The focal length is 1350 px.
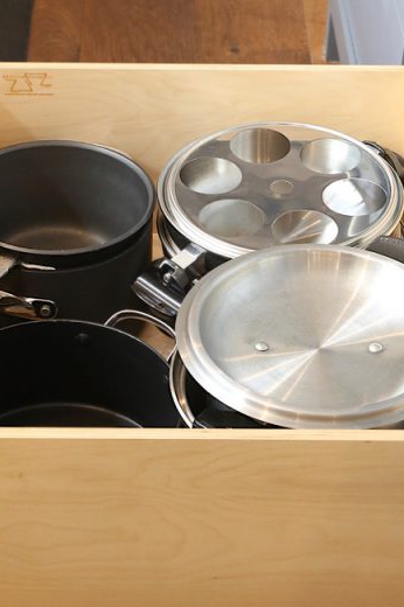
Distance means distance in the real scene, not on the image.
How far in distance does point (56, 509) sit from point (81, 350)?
0.79 ft

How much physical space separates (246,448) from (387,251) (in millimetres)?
313

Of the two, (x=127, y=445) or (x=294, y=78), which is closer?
(x=127, y=445)

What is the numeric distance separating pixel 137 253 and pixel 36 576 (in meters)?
0.33

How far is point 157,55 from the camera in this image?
7.08 feet

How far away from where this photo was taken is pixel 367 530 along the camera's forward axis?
1.03m

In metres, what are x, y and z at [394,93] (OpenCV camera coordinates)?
(0.19, -0.21, 1.35)

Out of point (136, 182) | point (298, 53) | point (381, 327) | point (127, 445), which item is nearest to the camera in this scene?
point (127, 445)

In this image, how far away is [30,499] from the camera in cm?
99

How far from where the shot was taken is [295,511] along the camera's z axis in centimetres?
101

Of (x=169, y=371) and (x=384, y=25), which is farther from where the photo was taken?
(x=384, y=25)

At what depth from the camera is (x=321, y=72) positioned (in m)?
1.35

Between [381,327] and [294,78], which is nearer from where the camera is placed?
[381,327]

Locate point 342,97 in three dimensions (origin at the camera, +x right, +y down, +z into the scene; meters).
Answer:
(0.14, -0.21, 1.36)

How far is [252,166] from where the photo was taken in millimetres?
1315

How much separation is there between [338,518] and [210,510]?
0.32ft

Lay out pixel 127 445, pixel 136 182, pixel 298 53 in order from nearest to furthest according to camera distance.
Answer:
pixel 127 445 → pixel 136 182 → pixel 298 53

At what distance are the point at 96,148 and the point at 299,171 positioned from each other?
205 millimetres

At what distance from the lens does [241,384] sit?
1.06 metres

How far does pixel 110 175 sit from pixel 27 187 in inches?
3.4

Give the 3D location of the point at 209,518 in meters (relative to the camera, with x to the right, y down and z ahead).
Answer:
(0.01, 0.16, 1.01)

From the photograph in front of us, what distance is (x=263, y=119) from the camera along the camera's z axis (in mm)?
1369

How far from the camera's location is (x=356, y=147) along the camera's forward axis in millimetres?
1309
